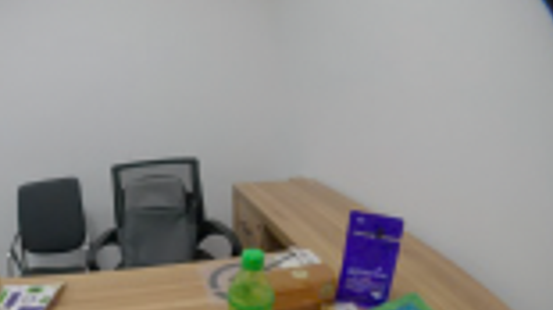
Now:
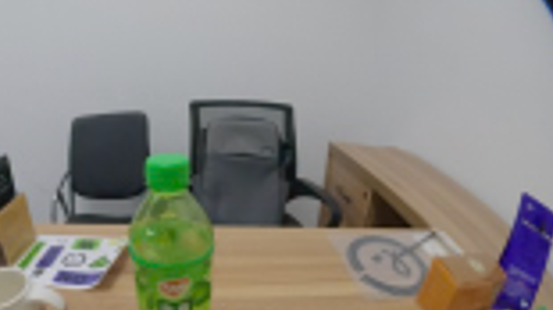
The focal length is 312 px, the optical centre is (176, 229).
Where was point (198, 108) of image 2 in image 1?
[118, 171]
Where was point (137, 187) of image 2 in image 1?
[76, 241]
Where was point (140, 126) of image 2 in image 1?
[74, 189]
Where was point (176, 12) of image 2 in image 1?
[98, 84]
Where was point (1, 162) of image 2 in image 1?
out of view
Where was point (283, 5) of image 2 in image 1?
[190, 65]
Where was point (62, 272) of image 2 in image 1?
[22, 307]
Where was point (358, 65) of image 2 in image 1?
[261, 109]
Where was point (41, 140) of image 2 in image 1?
out of view
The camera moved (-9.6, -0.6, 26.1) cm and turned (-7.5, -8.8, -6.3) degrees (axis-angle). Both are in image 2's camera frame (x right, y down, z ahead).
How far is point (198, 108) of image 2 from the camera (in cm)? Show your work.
Same point in image 1: (118, 171)
Lens distortion: too large to triangulate
Depth ≈ 113.6 cm
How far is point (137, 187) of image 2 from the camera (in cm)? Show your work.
Same point in image 1: (76, 241)
Lens distortion: small
Without the rotation = (76, 241) rotated by (7.5, 8.8, 6.3) degrees = (128, 192)
Parallax in x = 128 − 137 = -9 px, too small to triangulate
Depth ≈ 132.7 cm
